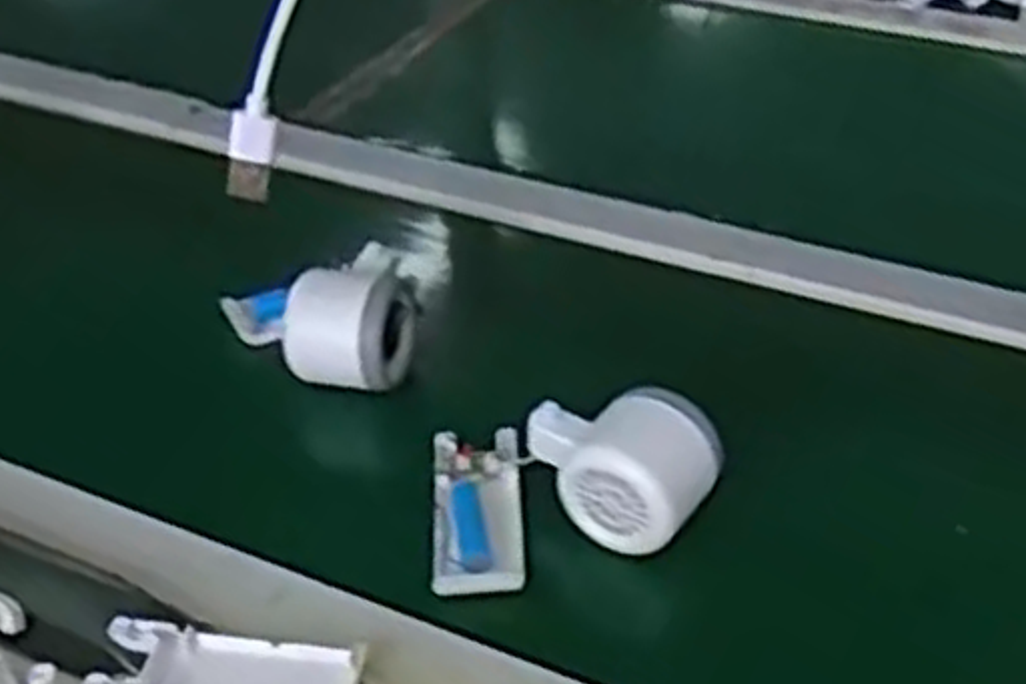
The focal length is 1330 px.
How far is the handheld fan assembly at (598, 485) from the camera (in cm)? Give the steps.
Opposite edges: (432, 522), (722, 445)
Physical size ≈ 13.4 cm
Apparent size = √((722 − 432)² + (522 − 445)²) = 300 px
Distance from the camera = focal length × physical size ÷ apparent size = 1330 × 13.4 ÷ 300 = 59.4 cm
